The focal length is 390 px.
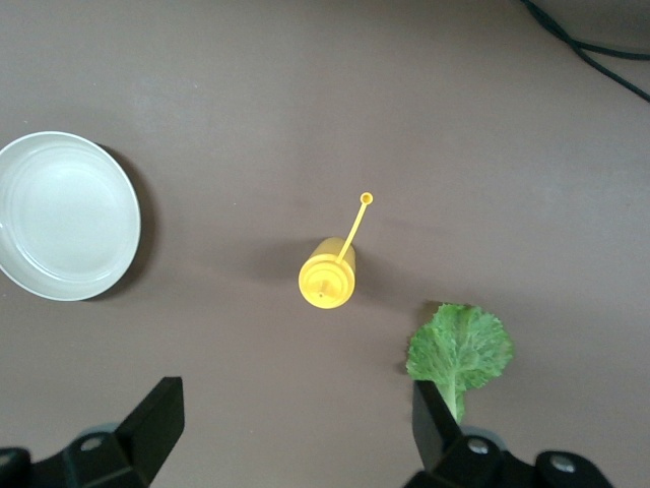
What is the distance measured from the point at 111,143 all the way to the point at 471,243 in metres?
0.445

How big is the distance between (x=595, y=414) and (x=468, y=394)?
0.506ft

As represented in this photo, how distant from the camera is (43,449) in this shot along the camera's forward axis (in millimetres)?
531

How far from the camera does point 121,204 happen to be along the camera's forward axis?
1.545 feet

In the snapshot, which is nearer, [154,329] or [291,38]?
[291,38]

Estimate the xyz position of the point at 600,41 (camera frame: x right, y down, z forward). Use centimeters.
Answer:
(29.4, -22.0, 41.9)

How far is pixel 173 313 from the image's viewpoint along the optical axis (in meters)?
0.493

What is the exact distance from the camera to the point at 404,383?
0.486 metres

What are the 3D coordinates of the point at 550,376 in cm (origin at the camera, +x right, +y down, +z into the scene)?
(27.1, 15.8, 47.2)

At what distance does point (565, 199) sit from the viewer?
44.4 centimetres

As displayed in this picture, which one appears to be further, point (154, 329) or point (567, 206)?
point (154, 329)

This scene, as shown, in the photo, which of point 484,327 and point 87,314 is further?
point 87,314

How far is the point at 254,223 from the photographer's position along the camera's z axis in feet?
1.545

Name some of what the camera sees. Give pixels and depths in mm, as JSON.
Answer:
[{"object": "yellow squeeze bottle", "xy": [326, 275], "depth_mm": 318}, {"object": "ruffled green lettuce leaf", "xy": [458, 347], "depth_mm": 455}, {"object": "beige-white plate", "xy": [66, 217], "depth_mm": 479}]

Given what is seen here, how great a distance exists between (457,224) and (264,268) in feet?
0.769

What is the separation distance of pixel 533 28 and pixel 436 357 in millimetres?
381

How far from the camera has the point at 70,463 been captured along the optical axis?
98 millimetres

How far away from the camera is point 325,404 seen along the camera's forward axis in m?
0.496
